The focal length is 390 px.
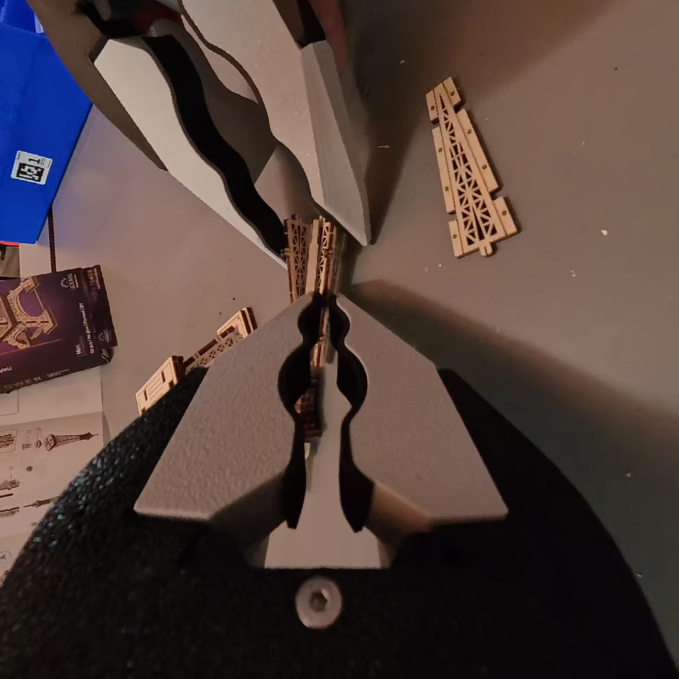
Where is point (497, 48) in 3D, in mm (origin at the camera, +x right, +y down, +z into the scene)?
(49, -90, 122)

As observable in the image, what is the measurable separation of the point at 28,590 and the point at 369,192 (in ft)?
0.48

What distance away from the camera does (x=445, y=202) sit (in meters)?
0.13

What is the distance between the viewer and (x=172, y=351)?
249mm

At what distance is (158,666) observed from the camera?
4.3 cm

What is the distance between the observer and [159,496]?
0.07m

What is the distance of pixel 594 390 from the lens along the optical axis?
0.340ft

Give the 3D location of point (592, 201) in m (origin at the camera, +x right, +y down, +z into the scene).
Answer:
(0.066, -0.037, 0.105)

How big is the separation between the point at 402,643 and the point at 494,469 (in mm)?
36

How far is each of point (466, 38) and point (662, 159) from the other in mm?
73

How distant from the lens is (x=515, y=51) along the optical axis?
0.12 metres

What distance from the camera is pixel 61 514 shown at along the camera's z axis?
0.06 metres

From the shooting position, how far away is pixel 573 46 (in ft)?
0.36

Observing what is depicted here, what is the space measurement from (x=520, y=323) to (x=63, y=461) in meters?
0.34

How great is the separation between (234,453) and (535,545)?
0.05 m

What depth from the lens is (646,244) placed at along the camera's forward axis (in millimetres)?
98

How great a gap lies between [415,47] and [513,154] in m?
0.06

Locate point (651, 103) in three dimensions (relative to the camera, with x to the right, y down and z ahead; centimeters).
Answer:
(7.6, -5.8, 9.8)
